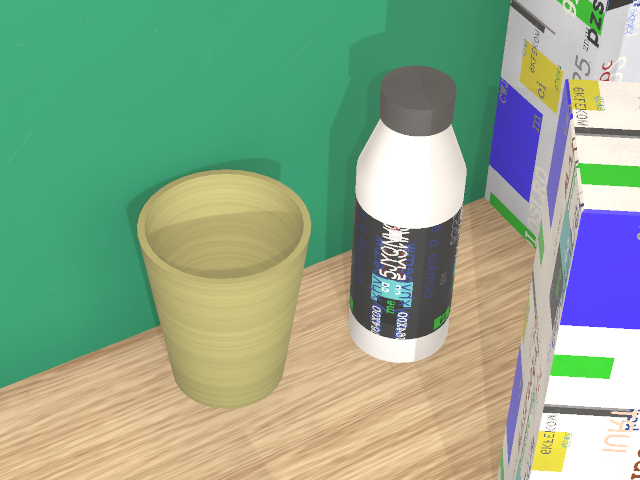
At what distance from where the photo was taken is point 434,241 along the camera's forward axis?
58.3 cm

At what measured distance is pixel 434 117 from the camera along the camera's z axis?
0.549m

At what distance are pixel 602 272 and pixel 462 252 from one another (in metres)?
0.271

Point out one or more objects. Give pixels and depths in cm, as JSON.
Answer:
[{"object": "bottle", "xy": [407, 219], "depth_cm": 57.2}]

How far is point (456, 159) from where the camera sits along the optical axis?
0.571m

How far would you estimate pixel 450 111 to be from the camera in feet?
1.817

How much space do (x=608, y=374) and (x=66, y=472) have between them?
0.799 feet

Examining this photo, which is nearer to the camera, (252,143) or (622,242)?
(622,242)

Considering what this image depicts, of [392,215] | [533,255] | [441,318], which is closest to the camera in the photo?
[392,215]

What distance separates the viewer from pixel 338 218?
66.5 centimetres

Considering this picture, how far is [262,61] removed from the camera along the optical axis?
22.82 inches

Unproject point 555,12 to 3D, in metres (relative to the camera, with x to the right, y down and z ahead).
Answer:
(0.102, -0.098, 0.609)

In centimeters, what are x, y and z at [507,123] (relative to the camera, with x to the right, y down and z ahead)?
(8.9, -5.6, 67.2)

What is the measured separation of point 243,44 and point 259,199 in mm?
68

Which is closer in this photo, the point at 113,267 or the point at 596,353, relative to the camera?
the point at 596,353

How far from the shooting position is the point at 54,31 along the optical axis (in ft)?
1.693

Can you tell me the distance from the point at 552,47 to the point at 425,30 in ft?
0.185

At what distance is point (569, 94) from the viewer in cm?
44.0
